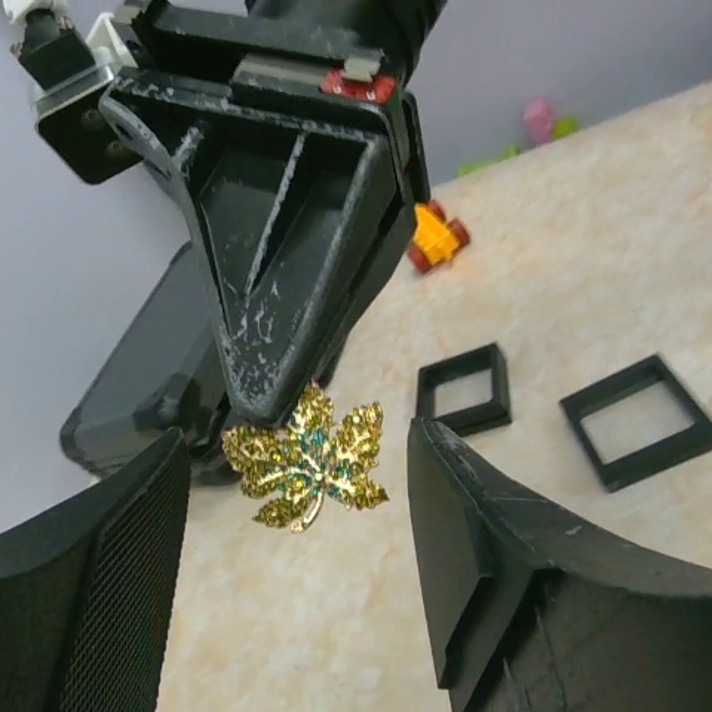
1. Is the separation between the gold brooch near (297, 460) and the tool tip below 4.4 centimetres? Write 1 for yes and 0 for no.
1
